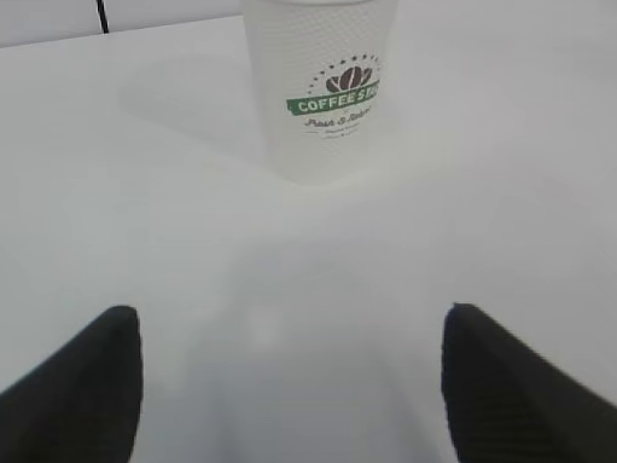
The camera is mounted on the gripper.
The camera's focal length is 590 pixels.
**Question:** Can you see whether pixel (x=331, y=94) or pixel (x=138, y=61) is farther from the camera?
**Answer:** pixel (x=138, y=61)

**Question:** Can you see whether pixel (x=144, y=424) or pixel (x=321, y=70) is farther from the camera?
**Answer:** pixel (x=321, y=70)

**Question:** does pixel (x=211, y=324) sit further than 140mm away from the lens
Return a boolean.
**Answer:** true

**Question:** Report the depth value at pixel (x=348, y=87). In millimetres, please. Number only.
**Answer:** 294

**Question:** What's the range from the camera to pixel (x=159, y=281)? In millimetres, please. Number only.
**Answer:** 288

**Question:** Estimate how far pixel (x=138, y=61) lies from pixel (x=331, y=94) in the physical scene. In millimetres, please. Number only.
**Answer:** 217

